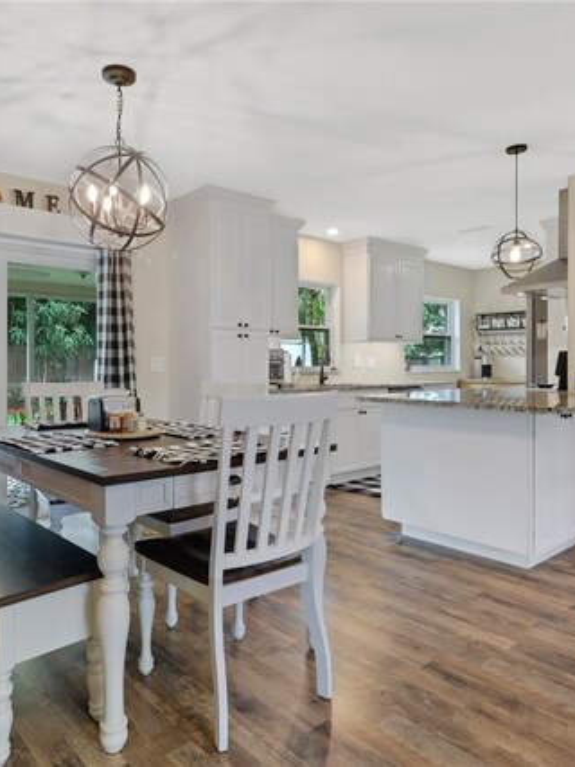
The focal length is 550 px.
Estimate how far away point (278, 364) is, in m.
5.451
